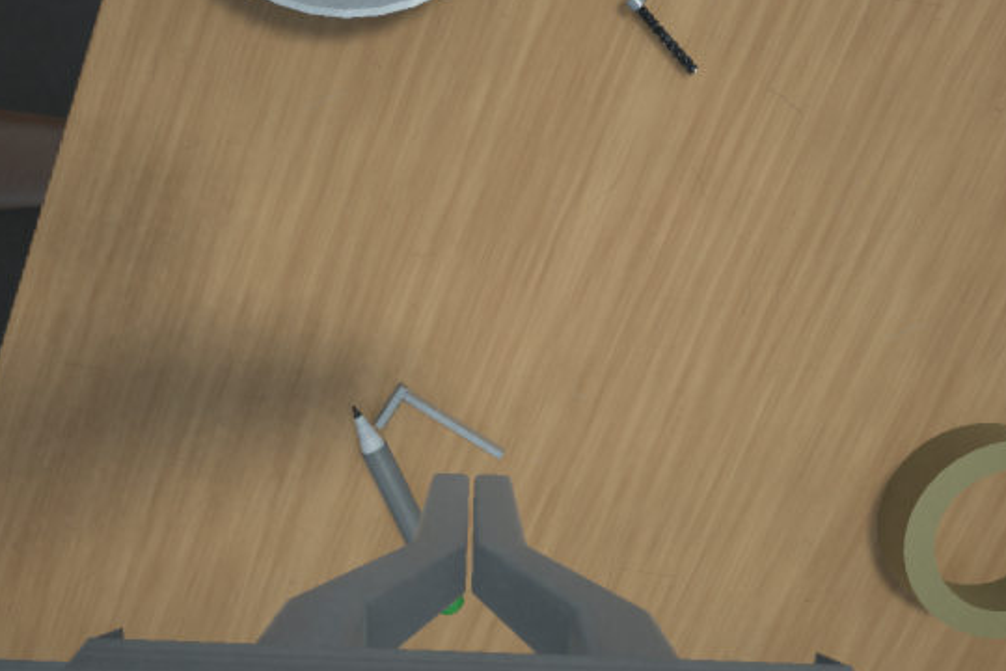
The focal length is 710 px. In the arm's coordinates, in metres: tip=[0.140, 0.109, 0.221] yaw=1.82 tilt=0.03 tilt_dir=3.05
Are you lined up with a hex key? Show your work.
Hex key: at (436, 416)
Where the gripper would land: (471, 317)
Offset right in the image ≈ -0.016 m
Offset up in the image ≈ -0.051 m
Image right, in the arm's axes = (cos(yaw), sin(yaw)) = (cos(1.82), sin(1.82)) = (-0.247, 0.969)
Image up, in the arm's axes = (-sin(yaw), cos(yaw)) = (-0.969, -0.247)
Move = offset right × image right + offset up × image up = -0.016 × (-0.247, 0.969) + (-0.051) × (-0.969, -0.247) = (0.053, -0.003) m
New position = tip + move = (0.140, 0.109) + (0.053, -0.003) = (0.193, 0.106) m
Length of the move = √(0.053² + (-0.003)²) = 0.053 m
Lined up (within 0.02 m)? 0.053 ≥ 0.02, so no
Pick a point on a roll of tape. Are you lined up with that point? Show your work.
Roll of tape: at (924, 504)
Where the gripper would land: (471, 317)
Offset right in the image ≈ 0.226 m
Offset up in the image ≈ -0.082 m
Image right, in the arm's axes = (cos(yaw), sin(yaw)) = (cos(1.82), sin(1.82)) = (-0.247, 0.969)
Image up, in the arm's axes = (-sin(yaw), cos(yaw)) = (-0.969, -0.247)
Move = offset right × image right + offset up × image up = 0.226 × (-0.247, 0.969) + (-0.082) × (-0.969, -0.247) = (0.024, 0.239) m
New position = tip + move = (0.140, 0.109) + (0.024, 0.239) = (0.164, 0.348) m
Length of the move = √(0.024² + 0.239²) = 0.240 m
Lined up (within 0.02 m)? 0.240 ≥ 0.02, so no
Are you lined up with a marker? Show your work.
Marker: at (392, 485)
Where the gripper would land: (471, 317)
Offset right in the image ≈ -0.038 m
Offset up in the image ≈ -0.084 m
Image right, in the arm's axes = (cos(yaw), sin(yaw)) = (cos(1.82), sin(1.82)) = (-0.247, 0.969)
Image up, in the arm's axes = (-sin(yaw), cos(yaw)) = (-0.969, -0.247)
Move = offset right × image right + offset up × image up = -0.038 × (-0.247, 0.969) + (-0.084) × (-0.969, -0.247) = (0.091, -0.016) m
New position = tip + move = (0.140, 0.109) + (0.091, -0.016) = (0.231, 0.093) m
Length of the move = √(0.091² + (-0.016)²) = 0.092 m
Lined up (within 0.02 m)? 0.092 ≥ 0.02, so no
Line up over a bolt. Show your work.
Bolt: at (658, 30)
Where the gripper would land: (471, 317)
Offset right in the image ≈ 0.083 m
Offset up in the image ≈ 0.141 m
Image right, in the arm's axes = (cos(yaw), sin(yaw)) = (cos(1.82), sin(1.82)) = (-0.247, 0.969)
Image up, in the arm's axes = (-sin(yaw), cos(yaw)) = (-0.969, -0.247)
Move = offset right × image right + offset up × image up = 0.083 × (-0.247, 0.969) + 0.141 × (-0.969, -0.247) = (-0.157, 0.046) m
New position = tip + move = (0.140, 0.109) + (-0.157, 0.046) = (-0.017, 0.155) m
Length of the move = √((-0.157)² + 0.046²) = 0.164 m
Already lined up (within 0.02 m)? 0.164 ≥ 0.02, so no
